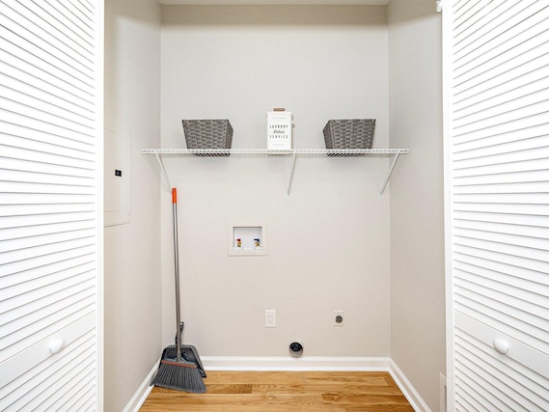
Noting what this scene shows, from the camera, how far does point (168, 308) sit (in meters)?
1.97

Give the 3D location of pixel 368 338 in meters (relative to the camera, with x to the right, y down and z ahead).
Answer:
(0.64, 0.91, 1.97)

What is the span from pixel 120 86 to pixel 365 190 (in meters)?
1.59

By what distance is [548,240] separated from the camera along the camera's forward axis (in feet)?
2.21

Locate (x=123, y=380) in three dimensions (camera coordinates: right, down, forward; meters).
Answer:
(-0.78, 0.90, 1.47)

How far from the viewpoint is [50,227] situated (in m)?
0.77

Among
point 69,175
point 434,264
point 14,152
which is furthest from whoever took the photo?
point 434,264

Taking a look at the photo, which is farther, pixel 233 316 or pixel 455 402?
pixel 233 316

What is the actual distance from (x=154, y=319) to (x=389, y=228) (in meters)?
1.68

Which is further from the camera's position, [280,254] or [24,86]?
[280,254]

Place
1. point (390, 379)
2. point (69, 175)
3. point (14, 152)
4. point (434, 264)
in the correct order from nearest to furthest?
point (14, 152) < point (69, 175) < point (434, 264) < point (390, 379)

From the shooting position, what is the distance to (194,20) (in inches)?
77.4

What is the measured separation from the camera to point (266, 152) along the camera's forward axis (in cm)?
182

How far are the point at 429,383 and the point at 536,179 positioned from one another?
1285 mm

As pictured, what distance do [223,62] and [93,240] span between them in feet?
5.06

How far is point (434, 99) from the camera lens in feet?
4.77

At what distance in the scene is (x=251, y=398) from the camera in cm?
168

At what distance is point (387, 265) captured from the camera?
1.99 m

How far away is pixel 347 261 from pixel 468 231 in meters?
1.12

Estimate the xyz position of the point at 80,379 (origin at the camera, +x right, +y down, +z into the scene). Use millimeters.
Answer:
(-589, 528, 870)

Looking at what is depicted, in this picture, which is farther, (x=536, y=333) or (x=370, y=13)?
(x=370, y=13)

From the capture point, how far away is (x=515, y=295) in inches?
29.6

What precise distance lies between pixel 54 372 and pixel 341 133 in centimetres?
168
